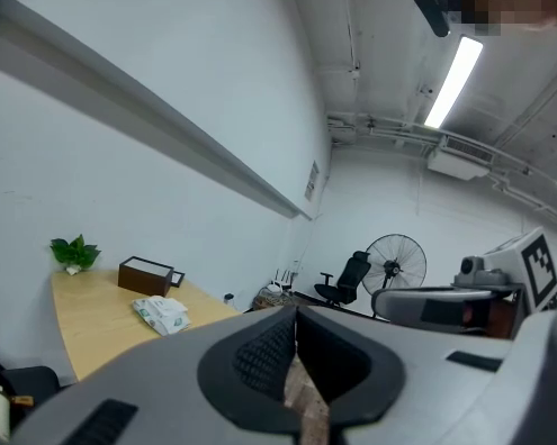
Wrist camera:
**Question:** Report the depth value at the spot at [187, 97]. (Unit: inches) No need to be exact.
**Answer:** Approximately 24 in.

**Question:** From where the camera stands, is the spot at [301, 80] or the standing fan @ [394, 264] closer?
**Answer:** That would be the spot at [301, 80].

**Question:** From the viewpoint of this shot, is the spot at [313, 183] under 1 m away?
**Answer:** No.

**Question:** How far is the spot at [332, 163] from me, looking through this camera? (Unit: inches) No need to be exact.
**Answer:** 129 in from the camera.

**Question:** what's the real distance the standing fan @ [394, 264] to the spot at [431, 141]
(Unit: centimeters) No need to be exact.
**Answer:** ~235 cm

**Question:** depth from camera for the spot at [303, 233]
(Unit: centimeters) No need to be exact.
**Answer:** It's 300 cm away.

